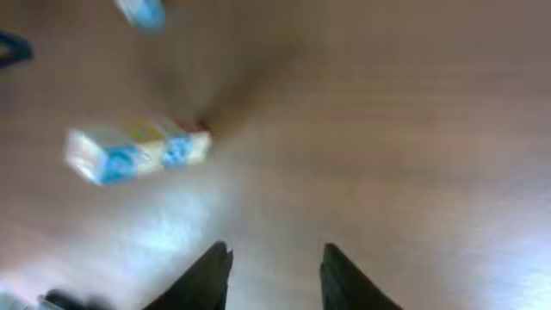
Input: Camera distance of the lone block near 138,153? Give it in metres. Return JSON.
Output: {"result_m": 0.20}
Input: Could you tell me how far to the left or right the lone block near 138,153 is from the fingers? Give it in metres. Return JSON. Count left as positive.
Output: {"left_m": 0.10}
